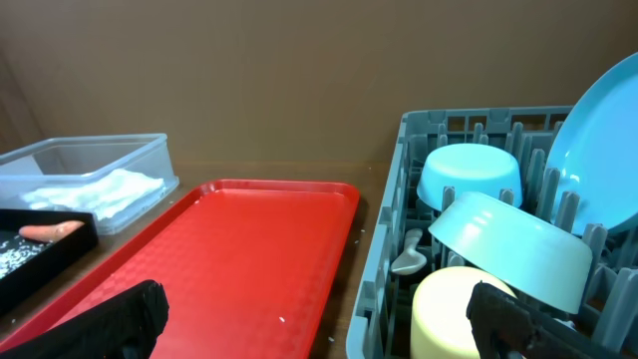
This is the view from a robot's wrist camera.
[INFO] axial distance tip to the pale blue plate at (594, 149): 27.3 cm
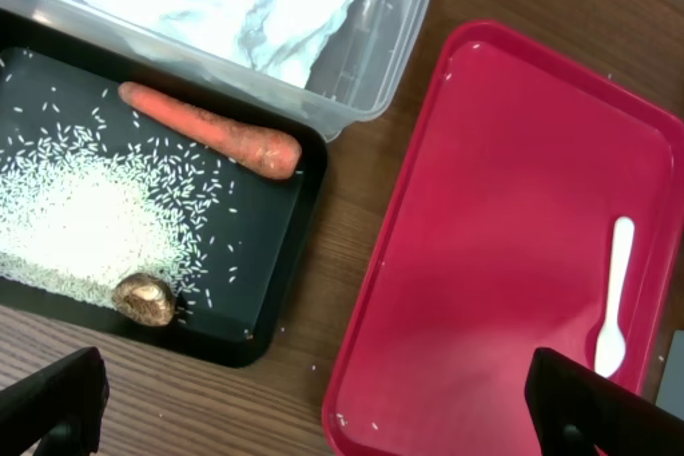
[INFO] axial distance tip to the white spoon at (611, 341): 24.9 cm
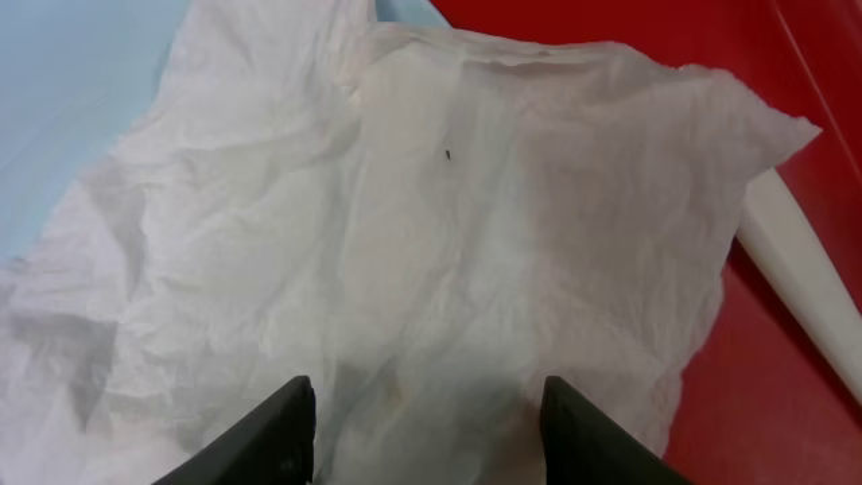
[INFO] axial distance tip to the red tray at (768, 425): 2.2 cm
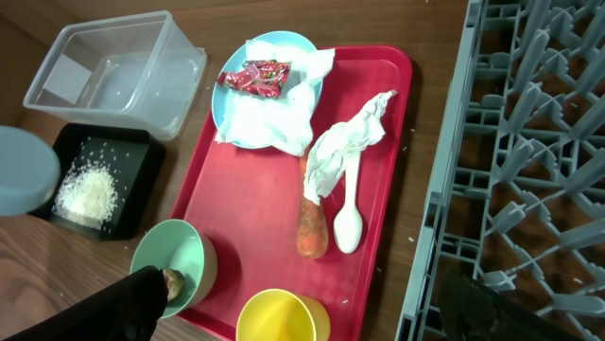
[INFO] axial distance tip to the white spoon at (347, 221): 22.5 cm
